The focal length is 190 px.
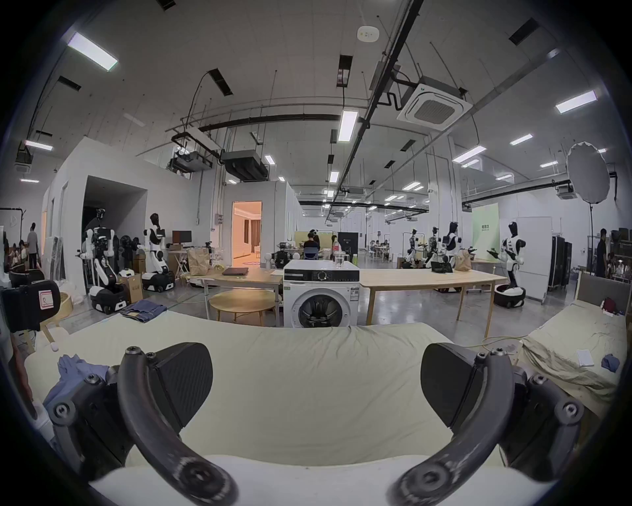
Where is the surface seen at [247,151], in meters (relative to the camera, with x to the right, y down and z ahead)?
(-1.927, -2.869, 4.554)

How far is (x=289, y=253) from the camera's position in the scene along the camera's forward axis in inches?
112.70

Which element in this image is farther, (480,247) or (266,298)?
(480,247)

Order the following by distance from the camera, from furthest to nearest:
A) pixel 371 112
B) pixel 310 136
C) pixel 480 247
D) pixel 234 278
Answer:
pixel 310 136 → pixel 480 247 → pixel 371 112 → pixel 234 278

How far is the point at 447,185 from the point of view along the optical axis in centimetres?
517.0

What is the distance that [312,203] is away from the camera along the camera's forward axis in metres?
8.20

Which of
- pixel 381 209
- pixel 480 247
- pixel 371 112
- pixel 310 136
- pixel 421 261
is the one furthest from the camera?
pixel 381 209

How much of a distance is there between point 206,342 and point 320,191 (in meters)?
8.62

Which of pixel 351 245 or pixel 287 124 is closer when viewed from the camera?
pixel 287 124

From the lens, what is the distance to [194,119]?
13.427 ft

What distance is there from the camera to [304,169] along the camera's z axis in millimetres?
8585

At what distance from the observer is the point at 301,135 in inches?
249.49

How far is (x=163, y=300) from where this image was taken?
2.42m

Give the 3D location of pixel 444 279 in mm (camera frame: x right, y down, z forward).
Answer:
(1215, 244, 1489)

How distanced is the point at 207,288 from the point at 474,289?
508.7 centimetres

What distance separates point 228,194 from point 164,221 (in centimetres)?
252.3

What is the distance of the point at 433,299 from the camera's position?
311.6cm

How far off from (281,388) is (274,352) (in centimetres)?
23.6

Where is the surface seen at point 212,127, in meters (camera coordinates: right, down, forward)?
(-2.362, -2.846, 3.202)

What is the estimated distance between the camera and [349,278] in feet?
4.50

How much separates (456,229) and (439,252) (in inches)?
42.39

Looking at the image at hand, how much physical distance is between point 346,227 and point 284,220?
3058 millimetres

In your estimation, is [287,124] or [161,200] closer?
[161,200]
